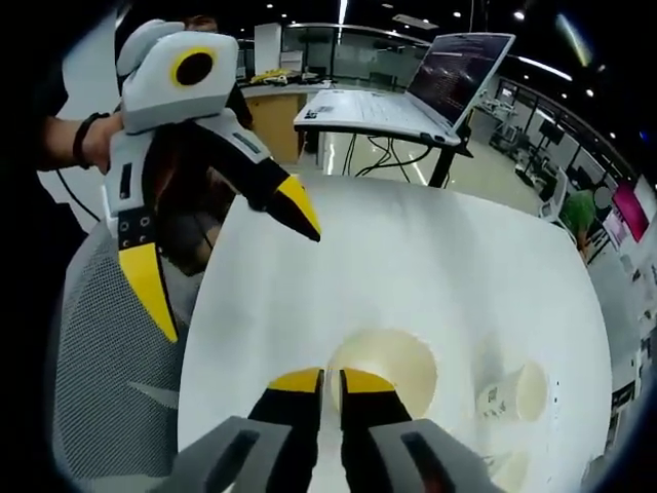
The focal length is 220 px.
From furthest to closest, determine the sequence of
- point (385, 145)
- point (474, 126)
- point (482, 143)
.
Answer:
1. point (482, 143)
2. point (474, 126)
3. point (385, 145)

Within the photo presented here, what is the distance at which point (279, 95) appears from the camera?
1.164 meters

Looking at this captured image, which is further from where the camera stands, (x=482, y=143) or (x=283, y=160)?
(x=482, y=143)

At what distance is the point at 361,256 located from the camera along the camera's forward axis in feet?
1.018

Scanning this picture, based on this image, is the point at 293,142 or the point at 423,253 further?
the point at 293,142

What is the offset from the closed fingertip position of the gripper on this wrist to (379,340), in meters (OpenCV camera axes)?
(0.020, -0.003, 0.003)

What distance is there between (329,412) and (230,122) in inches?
11.00

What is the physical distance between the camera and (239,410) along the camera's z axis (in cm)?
17.6

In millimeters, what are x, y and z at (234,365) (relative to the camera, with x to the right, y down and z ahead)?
(-110, 121, 206)

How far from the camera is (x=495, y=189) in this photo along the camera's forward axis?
1.939m

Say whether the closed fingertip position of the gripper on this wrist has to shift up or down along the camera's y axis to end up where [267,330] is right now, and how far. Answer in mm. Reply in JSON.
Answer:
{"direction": "down", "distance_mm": 28}

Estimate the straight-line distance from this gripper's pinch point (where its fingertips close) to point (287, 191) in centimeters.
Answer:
10.9

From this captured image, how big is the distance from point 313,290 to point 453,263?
0.766 feet

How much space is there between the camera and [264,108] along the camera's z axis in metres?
1.249

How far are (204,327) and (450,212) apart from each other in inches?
19.02

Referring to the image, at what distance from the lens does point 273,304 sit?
0.841 feet

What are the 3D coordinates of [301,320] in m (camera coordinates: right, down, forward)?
(-0.035, 0.073, 0.247)

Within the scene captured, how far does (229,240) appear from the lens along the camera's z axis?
30.9 cm

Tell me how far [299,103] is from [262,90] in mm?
301

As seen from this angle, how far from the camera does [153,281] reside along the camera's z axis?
0.080 m

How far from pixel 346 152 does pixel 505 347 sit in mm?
2104

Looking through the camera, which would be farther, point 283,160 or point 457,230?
point 283,160

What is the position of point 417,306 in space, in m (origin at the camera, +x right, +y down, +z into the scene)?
(0.117, 0.064, 0.269)

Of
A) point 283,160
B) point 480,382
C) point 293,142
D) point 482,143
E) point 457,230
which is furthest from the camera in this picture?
point 482,143

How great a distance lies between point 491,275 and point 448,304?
5.21 inches

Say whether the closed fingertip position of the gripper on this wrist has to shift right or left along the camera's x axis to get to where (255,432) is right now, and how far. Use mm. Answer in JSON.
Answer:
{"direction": "left", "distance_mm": 35}

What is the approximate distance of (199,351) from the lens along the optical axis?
0.208m
